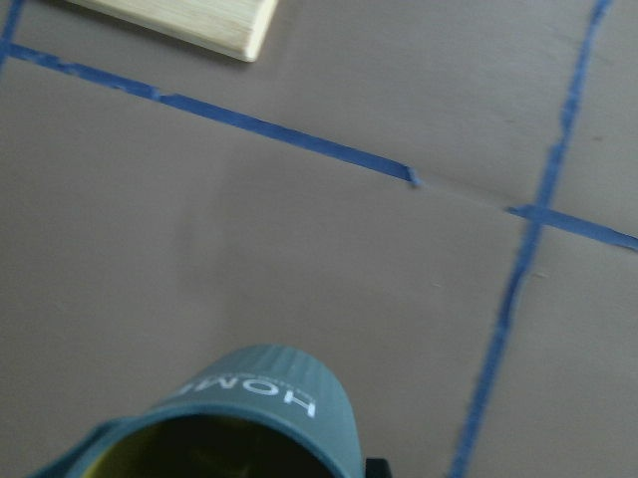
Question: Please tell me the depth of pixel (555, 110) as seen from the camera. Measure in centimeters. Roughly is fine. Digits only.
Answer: 30

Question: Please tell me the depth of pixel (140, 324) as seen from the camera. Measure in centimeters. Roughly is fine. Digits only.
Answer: 32

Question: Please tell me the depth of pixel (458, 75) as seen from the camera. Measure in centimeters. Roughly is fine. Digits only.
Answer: 30

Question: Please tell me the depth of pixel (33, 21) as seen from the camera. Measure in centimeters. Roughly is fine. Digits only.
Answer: 34

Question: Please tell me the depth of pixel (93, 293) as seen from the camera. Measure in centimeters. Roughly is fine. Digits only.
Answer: 32

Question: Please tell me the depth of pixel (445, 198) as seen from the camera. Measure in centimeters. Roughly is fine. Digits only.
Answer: 30

